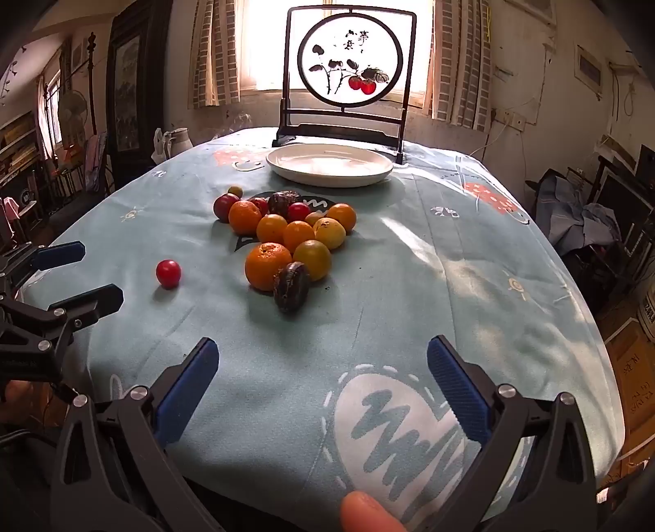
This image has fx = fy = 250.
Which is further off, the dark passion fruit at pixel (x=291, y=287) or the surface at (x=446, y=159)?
Looks like the surface at (x=446, y=159).
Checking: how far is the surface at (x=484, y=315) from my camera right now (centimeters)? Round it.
Its depth is about 21 centimeters.
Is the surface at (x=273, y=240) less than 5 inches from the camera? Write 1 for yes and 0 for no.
0
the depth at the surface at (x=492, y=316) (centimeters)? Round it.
Its depth is about 20 centimeters.
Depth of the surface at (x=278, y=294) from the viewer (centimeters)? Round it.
Estimated at 20 centimeters.
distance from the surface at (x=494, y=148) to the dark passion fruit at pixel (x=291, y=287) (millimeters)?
Roughly 1365 millimeters.
